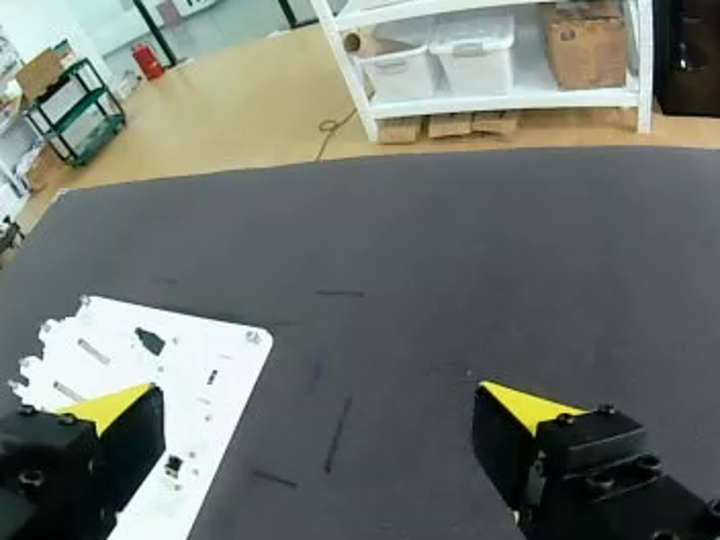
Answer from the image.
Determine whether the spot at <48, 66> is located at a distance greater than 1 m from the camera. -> yes
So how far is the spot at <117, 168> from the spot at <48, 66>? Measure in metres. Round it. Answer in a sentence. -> They're about 1.3 m apart.
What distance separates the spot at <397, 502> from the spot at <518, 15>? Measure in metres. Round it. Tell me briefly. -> About 1.7 m.
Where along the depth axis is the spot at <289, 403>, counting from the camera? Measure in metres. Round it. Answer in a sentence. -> The depth is 0.3 m.
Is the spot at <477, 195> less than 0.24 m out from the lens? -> no
